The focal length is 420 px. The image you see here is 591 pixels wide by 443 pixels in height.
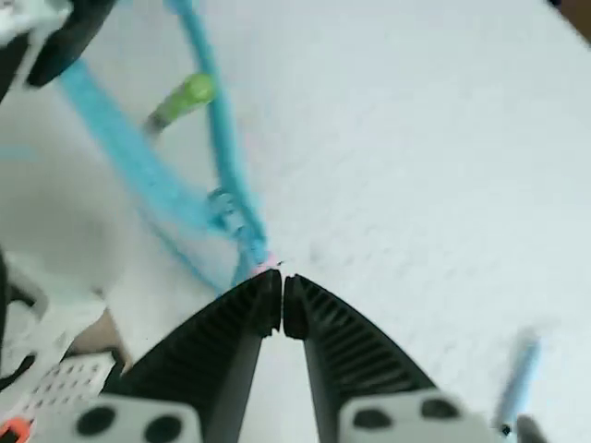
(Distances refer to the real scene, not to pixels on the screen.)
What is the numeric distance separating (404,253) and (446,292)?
0.05m

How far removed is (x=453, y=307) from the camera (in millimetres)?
344

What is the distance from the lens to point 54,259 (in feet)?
1.07

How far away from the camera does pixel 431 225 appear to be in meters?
0.36

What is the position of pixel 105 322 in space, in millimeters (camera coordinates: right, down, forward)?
(-150, 76, 315)

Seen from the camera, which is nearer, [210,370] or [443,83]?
[210,370]

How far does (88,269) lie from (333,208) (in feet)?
0.66

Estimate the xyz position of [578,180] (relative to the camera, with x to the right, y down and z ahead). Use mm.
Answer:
(252, -38, 384)

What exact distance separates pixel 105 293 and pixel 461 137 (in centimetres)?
33.1

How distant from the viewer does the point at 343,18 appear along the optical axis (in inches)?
15.85

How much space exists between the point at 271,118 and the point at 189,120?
7.1 centimetres

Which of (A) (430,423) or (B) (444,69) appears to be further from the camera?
(B) (444,69)

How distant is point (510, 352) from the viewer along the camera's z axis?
339 mm

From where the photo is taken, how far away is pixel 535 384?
33.3 centimetres

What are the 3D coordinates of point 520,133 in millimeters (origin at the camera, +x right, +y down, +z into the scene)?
(202, -83, 390)

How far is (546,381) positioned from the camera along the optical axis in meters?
0.34

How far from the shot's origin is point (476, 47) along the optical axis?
1.337 ft

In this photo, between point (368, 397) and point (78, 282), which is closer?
point (368, 397)

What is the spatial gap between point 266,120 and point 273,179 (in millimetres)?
56

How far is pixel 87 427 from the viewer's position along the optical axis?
72 mm

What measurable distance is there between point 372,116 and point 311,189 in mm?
91
